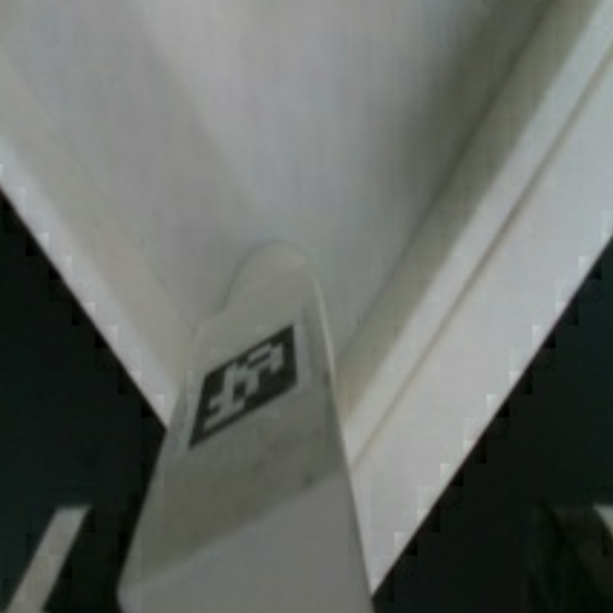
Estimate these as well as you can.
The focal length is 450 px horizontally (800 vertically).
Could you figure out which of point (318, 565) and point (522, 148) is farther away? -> Point (522, 148), I'd say.
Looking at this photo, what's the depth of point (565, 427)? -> It's about 16 cm away.
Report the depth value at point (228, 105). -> 13 cm.
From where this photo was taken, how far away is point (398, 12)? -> Its depth is about 13 cm.
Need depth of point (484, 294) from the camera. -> That's 12 cm.
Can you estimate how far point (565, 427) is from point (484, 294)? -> About 6 cm.
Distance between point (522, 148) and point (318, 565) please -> I'd say 9 cm.
